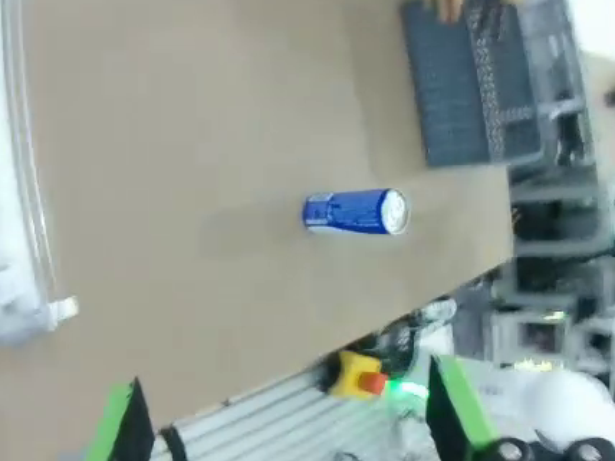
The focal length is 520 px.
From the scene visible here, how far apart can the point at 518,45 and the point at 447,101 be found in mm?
252

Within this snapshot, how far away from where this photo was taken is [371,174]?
0.756m

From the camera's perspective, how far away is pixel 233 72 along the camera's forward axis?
1.941 feet

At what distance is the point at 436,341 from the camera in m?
1.082

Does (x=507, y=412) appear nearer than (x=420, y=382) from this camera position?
Yes

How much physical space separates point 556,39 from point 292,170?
3.735m

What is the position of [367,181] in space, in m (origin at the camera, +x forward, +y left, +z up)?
(0.749, -0.087, 0.071)

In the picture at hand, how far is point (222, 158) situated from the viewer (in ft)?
1.906

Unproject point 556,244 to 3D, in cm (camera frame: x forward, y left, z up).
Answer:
(243.0, -126.4, -6.9)

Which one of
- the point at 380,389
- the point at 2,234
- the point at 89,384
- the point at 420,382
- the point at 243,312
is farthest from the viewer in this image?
the point at 420,382

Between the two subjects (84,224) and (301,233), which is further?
(301,233)

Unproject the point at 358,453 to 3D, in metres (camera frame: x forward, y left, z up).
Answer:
(0.950, -0.104, -0.434)

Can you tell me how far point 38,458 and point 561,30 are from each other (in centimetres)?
416.0

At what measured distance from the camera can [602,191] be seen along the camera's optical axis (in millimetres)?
2130

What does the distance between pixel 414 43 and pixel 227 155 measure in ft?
1.358

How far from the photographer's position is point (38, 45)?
43.6 cm

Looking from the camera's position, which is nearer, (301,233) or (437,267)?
(301,233)

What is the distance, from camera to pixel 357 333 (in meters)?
0.738

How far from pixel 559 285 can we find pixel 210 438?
2555 millimetres

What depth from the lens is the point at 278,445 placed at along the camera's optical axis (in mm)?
815

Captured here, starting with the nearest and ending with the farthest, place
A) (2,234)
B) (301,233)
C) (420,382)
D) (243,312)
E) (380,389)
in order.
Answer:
(2,234)
(243,312)
(301,233)
(380,389)
(420,382)

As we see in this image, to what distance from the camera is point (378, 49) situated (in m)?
0.771

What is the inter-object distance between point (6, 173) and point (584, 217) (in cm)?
282.4
